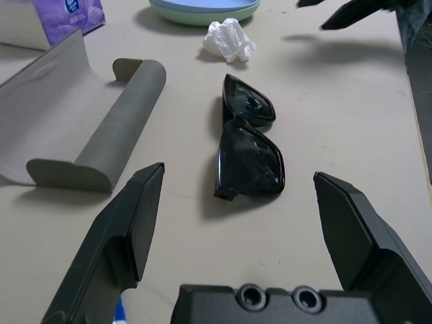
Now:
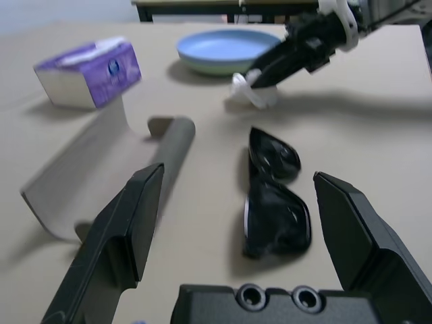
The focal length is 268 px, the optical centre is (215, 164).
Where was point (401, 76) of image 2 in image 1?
[375, 39]
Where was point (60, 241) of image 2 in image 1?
[12, 185]
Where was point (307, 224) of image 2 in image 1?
[281, 169]
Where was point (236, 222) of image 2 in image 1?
[208, 166]
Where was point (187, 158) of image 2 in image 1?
[157, 105]
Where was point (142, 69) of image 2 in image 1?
[106, 12]
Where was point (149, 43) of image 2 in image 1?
out of view
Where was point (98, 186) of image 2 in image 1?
[56, 129]
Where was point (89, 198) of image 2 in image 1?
[45, 140]
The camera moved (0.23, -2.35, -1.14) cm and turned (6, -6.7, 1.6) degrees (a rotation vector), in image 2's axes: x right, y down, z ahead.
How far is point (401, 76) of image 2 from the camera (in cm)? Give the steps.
Match in image 1: (375, 39)
Lens distortion: small
Without the rotation = (375, 39) rotated by (-6, 6.7, -1.6) degrees = (409, 58)
Parallax in y = 58 - 76 = -18 px
Pixels from centre = 58 - 164 = -106 px
Depth = (focal length * move down - pixels from centre * move ahead) / parallax = (268 * (-2.35) - (-106) * (-1.14)) / (-18) = (-629.8 - 120.84) / (-18) = -750.64 / (-18) = 41.7 cm
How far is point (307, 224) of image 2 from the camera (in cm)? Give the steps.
Match in image 1: (281, 169)
Lens distortion: small
Without the rotation = (281, 169) rotated by (-6, 6.7, -1.6) degrees = (317, 196)
Parallax in y = 196 - 224 = -28 px
Pixels from centre = 196 - 164 = 32 px
Depth = (focal length * move down - pixels from centre * move ahead) / parallax = (268 * (-2.35) - 32 * (-1.14)) / (-28) = (-629.8 - (-36.48)) / (-28) = -593.32 / (-28) = 21.2 cm
